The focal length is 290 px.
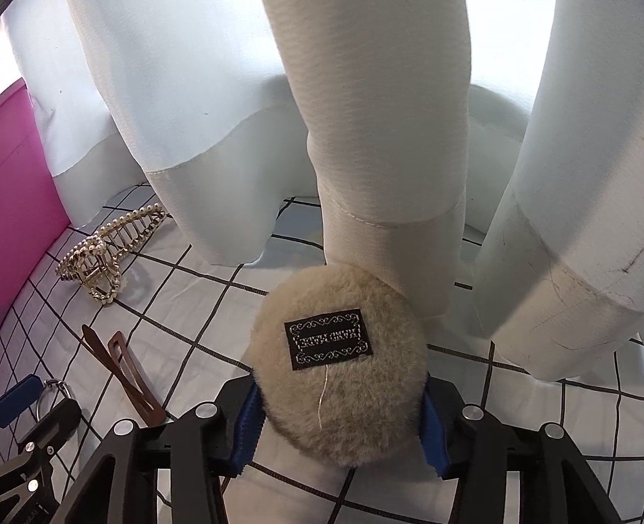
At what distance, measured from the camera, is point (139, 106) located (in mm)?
95

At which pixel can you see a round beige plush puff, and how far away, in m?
(341, 372), 0.083 m

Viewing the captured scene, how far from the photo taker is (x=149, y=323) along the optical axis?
147 mm

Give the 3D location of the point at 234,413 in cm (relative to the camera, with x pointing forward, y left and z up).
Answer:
(7.6, 2.7, -4.4)

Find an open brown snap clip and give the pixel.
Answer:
(124, 372)

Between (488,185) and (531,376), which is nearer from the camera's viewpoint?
(531,376)

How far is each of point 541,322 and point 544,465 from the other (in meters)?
0.06

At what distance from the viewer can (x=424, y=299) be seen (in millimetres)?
110

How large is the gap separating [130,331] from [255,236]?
97mm

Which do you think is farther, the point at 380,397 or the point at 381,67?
the point at 380,397

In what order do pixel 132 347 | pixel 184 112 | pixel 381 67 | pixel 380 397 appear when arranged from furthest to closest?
pixel 132 347 → pixel 184 112 → pixel 380 397 → pixel 381 67

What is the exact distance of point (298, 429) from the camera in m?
0.08

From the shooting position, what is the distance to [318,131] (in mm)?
72

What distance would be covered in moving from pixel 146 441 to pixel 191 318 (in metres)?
0.09

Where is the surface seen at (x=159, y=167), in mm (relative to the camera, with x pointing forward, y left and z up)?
(117, 77, 46)

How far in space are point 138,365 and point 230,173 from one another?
4.49 inches

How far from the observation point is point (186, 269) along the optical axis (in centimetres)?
17.0

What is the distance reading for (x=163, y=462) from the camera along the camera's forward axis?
0.06 m

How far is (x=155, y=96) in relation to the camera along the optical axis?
3.67 inches
